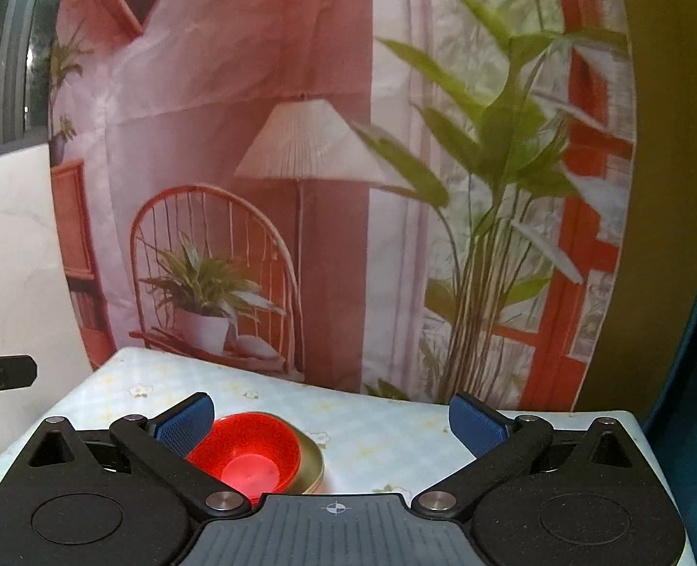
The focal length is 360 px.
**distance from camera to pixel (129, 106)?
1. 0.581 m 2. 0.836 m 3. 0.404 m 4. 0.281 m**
1

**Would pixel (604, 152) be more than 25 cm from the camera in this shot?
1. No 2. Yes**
2

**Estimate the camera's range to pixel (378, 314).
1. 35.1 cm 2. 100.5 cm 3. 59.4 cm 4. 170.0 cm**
3

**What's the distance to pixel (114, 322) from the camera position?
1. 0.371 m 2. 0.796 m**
2

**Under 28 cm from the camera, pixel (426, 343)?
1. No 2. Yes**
1

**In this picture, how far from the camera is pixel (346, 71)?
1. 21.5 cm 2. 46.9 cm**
2

